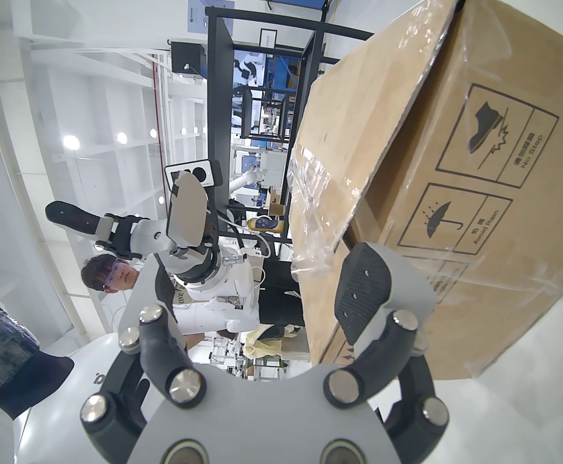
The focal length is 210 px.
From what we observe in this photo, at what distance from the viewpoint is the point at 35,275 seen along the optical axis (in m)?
1.87

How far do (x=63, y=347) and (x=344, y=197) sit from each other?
306.6cm

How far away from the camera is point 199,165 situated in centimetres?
26.8

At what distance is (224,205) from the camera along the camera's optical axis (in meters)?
1.08

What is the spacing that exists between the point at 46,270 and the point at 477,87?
2943mm

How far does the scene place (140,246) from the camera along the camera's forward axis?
222 millimetres

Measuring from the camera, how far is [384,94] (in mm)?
99

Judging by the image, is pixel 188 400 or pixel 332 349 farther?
pixel 332 349

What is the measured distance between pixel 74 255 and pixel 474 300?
274.3 centimetres

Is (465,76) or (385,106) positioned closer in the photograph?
(465,76)

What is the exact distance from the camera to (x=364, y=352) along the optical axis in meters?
0.07

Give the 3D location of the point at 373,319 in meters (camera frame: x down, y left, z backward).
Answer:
(0.032, -0.036, -0.076)

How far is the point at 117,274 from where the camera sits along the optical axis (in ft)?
3.28

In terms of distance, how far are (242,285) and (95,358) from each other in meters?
0.33

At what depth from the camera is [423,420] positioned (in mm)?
57

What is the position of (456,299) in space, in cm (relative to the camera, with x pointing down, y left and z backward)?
(4.3, -11.7, -12.9)

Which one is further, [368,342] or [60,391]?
[60,391]

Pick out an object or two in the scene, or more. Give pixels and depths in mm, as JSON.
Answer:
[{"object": "box", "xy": [461, 210], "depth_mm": 98}]
